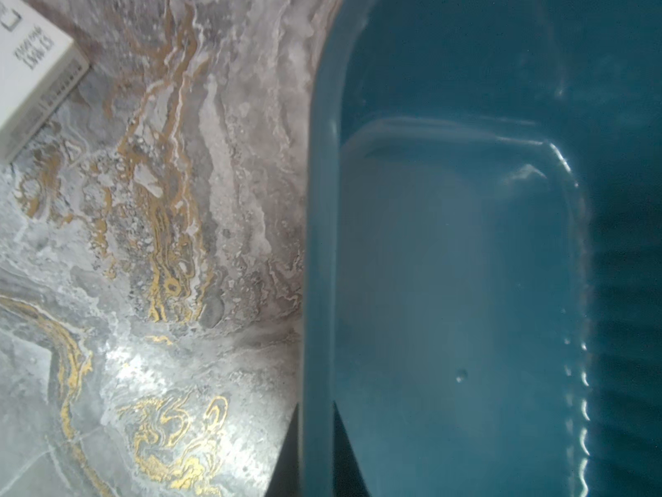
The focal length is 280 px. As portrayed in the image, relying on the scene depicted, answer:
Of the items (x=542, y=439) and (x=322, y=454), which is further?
(x=542, y=439)

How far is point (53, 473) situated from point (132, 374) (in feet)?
0.16

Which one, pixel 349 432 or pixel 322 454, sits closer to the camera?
pixel 322 454

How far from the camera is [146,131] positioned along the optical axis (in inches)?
5.02

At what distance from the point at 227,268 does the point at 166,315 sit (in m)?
0.04

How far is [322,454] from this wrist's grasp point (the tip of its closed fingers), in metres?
0.04

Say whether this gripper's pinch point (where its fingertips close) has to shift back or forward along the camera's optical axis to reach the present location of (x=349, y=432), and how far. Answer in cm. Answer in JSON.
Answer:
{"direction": "forward", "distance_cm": 2.3}

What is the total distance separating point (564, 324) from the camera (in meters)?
0.14

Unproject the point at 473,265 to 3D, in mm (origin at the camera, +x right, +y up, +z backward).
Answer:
(64, -7, -131)

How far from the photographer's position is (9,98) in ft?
0.33

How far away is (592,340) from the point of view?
0.440 ft

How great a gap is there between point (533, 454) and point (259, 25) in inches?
9.50

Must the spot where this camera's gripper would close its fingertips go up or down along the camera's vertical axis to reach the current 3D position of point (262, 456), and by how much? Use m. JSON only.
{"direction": "down", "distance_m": 0.049}

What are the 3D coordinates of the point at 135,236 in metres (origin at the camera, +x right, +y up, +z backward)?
(-0.092, 0.005, -0.125)

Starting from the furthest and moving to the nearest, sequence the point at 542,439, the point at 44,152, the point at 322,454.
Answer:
the point at 542,439, the point at 44,152, the point at 322,454

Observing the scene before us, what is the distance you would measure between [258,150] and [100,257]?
0.286ft

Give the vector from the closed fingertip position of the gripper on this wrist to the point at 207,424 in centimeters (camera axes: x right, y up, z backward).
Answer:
(-5.7, -3.0, -4.0)

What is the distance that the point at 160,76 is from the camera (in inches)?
5.12

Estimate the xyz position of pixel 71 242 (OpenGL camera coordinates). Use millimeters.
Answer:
(-116, 3, -118)

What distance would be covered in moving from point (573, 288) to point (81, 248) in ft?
0.75

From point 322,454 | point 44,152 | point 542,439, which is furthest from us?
point 542,439

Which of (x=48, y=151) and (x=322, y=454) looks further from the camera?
(x=48, y=151)

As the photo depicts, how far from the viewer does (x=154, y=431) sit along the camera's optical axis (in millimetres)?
126

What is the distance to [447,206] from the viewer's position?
12.8cm

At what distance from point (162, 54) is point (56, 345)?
134 millimetres

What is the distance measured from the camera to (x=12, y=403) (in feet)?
0.36

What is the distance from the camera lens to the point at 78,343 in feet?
0.39
